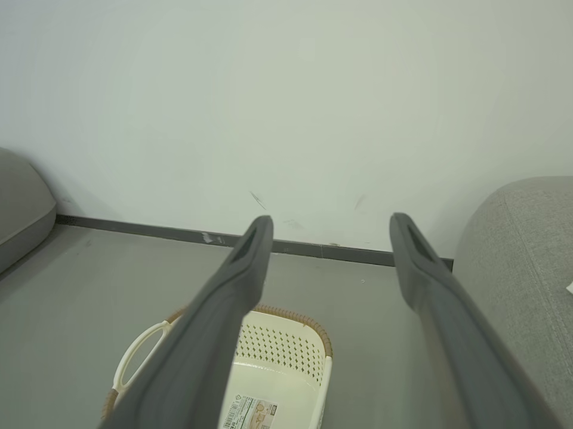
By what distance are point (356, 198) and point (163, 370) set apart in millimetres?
611

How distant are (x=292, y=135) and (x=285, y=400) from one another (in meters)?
0.492

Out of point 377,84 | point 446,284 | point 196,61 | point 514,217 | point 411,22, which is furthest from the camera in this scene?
point 196,61

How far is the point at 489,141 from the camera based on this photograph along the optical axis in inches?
18.58

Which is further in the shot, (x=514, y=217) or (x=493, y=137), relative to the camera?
(x=493, y=137)

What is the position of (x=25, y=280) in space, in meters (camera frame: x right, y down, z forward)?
(-0.744, 0.191, 0.897)

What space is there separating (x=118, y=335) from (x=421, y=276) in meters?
0.786

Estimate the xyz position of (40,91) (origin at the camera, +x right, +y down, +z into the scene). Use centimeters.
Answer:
(-62.7, -31.6, 79.3)

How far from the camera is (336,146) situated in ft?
1.920

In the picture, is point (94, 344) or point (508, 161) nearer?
point (508, 161)

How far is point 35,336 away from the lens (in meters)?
0.727

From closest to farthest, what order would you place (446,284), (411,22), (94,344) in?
(446,284)
(411,22)
(94,344)

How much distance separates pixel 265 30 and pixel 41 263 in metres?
0.967

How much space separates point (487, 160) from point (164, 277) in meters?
0.802

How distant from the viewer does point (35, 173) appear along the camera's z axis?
996mm

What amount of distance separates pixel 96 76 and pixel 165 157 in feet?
0.737

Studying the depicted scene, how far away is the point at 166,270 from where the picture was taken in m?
0.854

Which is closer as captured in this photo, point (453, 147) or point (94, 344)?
point (453, 147)

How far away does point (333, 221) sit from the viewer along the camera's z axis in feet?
2.310

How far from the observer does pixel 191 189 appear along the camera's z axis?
808 mm

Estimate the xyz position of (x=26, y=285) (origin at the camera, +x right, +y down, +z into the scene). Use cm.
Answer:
(-73.2, 20.0, 88.4)

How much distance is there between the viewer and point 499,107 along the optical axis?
0.437 meters

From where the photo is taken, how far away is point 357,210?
65.9cm
